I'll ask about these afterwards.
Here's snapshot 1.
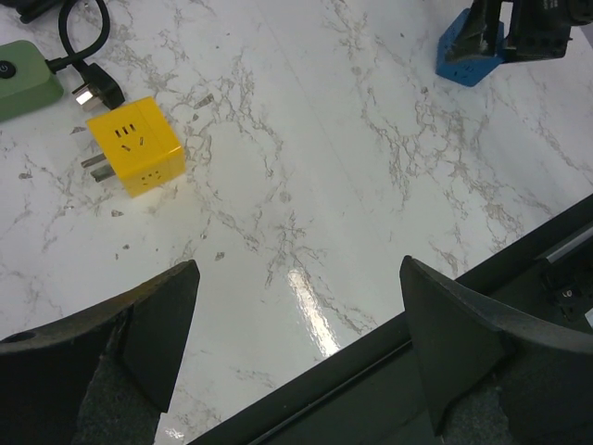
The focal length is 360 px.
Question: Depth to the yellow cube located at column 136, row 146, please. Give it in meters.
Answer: approx. 0.301 m

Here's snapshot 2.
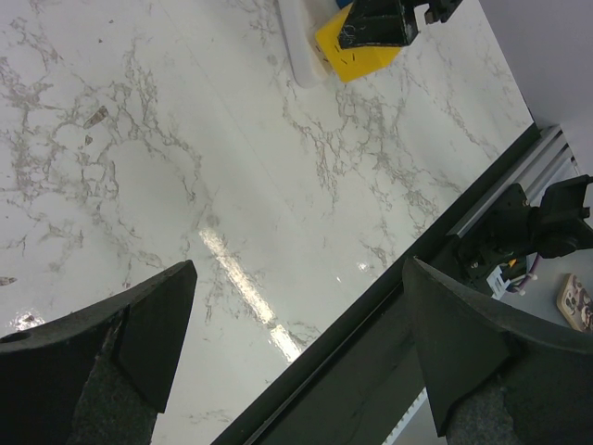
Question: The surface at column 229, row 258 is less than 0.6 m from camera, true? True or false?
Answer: true

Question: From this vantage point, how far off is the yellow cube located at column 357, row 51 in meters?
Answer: approx. 0.348 m

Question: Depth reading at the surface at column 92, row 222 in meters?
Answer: approx. 0.303 m

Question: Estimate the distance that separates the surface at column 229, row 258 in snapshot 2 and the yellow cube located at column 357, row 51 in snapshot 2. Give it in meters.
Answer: approx. 0.235 m

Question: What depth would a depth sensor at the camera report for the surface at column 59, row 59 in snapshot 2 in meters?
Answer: approx. 0.304 m

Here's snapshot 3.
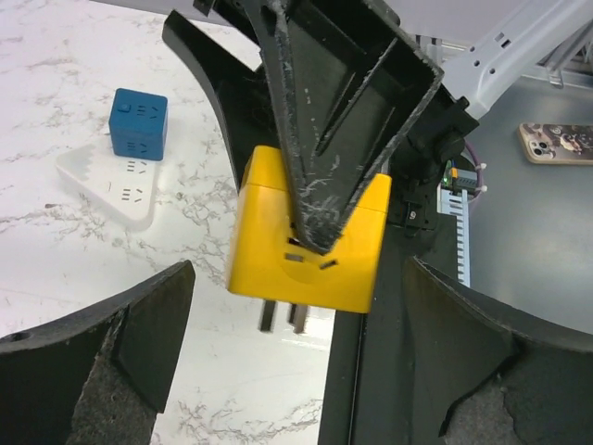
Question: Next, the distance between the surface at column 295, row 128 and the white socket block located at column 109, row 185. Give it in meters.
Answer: approx. 0.390 m

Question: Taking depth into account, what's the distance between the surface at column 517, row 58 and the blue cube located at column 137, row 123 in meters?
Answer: approx. 0.413 m

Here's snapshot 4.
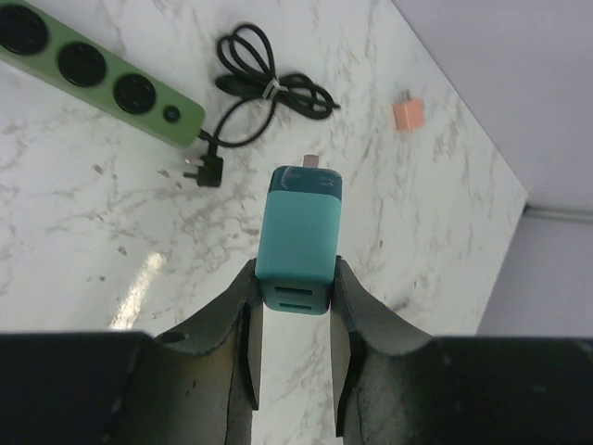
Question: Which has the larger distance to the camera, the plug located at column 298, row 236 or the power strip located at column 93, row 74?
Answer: the power strip

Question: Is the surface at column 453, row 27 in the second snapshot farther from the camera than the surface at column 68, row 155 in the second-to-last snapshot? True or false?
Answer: true

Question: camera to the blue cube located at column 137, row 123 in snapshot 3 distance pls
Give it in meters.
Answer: approx. 0.419 m

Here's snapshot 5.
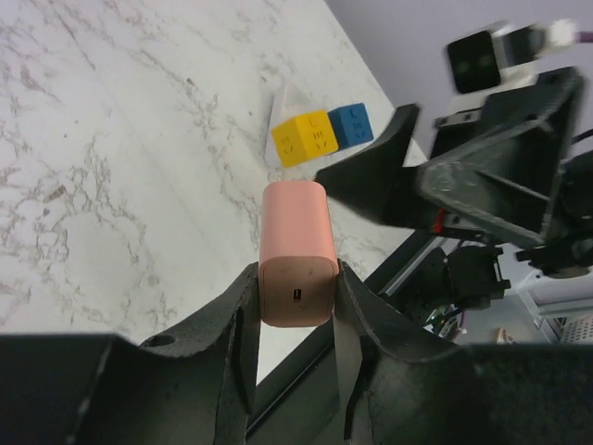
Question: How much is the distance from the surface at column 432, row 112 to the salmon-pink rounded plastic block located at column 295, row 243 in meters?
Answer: approx. 0.750 m

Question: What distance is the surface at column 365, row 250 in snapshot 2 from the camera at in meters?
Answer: approx. 0.438 m

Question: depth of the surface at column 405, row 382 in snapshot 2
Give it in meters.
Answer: approx. 0.438 m

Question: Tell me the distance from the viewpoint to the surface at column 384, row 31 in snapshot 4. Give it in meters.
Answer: approx. 0.538 m

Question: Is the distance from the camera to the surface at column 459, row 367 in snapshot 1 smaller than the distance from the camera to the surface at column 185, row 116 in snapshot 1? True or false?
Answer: true

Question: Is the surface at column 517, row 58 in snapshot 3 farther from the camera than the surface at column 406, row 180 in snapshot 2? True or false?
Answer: false

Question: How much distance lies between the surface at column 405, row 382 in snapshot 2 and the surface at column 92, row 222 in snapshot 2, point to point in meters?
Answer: approx. 0.384 m

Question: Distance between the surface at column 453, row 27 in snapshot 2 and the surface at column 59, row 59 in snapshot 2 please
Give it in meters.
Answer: approx. 0.544 m

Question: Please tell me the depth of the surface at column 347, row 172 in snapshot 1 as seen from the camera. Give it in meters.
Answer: approx. 0.416 m

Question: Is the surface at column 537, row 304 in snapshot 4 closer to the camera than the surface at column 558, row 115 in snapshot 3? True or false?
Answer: false

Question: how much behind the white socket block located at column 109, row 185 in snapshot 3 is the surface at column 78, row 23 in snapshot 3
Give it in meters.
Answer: approx. 0.177 m

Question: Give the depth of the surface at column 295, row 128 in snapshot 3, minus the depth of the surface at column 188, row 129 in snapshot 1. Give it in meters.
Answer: -0.252 m

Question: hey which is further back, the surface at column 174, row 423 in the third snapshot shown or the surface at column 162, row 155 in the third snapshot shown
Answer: the surface at column 162, row 155 in the third snapshot shown

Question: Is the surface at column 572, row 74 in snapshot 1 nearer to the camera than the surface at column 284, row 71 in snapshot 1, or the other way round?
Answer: the surface at column 284, row 71 in snapshot 1

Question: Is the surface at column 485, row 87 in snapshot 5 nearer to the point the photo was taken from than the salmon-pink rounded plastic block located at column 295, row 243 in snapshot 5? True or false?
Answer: false

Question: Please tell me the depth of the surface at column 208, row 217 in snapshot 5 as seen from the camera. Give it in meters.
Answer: approx. 0.459 m

